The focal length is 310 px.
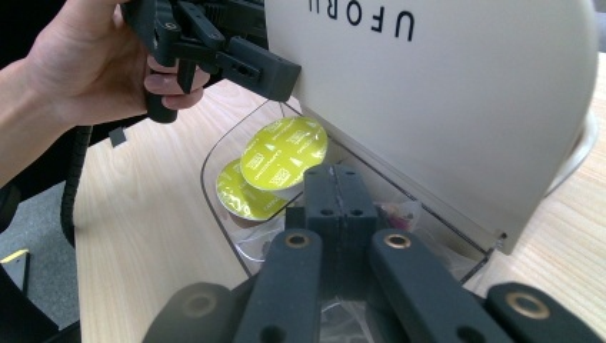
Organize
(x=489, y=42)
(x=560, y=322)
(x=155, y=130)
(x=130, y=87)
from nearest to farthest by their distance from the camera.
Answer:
(x=560, y=322) → (x=489, y=42) → (x=130, y=87) → (x=155, y=130)

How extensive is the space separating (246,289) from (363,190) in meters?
0.05

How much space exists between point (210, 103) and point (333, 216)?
1.409ft

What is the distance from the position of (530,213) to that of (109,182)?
427 mm

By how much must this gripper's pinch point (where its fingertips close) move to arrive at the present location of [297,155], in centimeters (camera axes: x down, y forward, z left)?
(-1.5, 6.0, 1.1)

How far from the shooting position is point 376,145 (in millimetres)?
142

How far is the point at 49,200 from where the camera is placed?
65.67 inches

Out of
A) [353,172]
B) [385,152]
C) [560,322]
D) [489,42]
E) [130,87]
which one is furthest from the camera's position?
[130,87]

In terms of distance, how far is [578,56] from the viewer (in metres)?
0.07

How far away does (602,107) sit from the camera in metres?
0.30

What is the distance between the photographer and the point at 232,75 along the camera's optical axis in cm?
17.0

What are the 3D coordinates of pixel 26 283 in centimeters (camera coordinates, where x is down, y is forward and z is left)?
(46.6, 127.8, 114.2)

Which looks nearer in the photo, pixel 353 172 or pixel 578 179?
pixel 353 172

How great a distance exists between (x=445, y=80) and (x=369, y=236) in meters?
0.06

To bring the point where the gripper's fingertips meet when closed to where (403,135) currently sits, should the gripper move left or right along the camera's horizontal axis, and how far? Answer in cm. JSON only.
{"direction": "right", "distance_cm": 3.1}

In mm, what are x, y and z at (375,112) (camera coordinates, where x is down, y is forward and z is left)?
(-25, 133, -31)

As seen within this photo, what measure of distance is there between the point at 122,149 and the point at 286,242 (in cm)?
44.1

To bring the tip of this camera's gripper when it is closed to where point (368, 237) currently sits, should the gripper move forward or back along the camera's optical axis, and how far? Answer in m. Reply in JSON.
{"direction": "back", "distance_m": 0.029}

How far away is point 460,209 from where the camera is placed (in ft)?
0.38

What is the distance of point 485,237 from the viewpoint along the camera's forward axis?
110 mm

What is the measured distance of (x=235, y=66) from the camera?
0.550ft

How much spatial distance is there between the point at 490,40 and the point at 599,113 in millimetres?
321

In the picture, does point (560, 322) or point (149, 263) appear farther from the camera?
point (149, 263)

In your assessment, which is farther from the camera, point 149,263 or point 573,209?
point 149,263

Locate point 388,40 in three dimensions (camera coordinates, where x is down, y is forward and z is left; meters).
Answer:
(-0.047, 0.111, -0.031)

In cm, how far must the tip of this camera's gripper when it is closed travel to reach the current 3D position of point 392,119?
4.1

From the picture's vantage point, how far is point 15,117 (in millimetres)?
218
